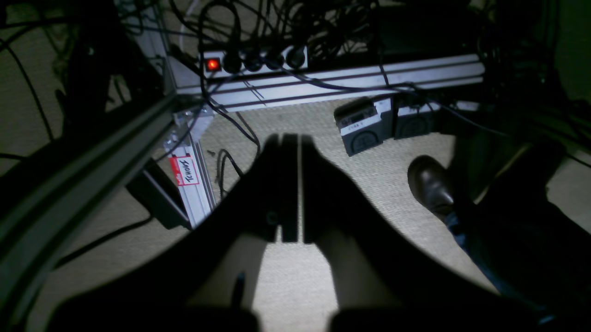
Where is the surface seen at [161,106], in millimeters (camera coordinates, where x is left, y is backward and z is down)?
(208, -389, -93)

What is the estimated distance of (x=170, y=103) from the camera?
0.419 metres

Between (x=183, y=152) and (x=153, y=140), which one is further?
(x=183, y=152)

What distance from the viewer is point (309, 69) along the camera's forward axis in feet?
1.528

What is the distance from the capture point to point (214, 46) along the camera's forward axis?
0.440 metres

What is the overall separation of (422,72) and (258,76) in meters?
0.305

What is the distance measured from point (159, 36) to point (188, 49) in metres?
0.046

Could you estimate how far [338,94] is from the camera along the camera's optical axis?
48.3 cm

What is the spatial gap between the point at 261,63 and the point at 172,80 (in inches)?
6.20

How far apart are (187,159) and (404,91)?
0.451 meters

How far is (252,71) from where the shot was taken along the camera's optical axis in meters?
0.457

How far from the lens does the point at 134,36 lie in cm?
39.7

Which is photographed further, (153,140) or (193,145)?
(193,145)

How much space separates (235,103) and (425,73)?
362mm

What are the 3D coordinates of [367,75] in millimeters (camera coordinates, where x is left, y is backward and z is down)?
(-133, -472, -169)

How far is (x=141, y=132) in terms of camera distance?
1.070 ft

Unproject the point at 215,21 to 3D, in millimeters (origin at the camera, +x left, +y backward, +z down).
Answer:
(147, -459, -264)

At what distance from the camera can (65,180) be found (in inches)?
8.45

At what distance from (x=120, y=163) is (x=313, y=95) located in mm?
331

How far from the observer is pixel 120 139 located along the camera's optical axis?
11.24 inches
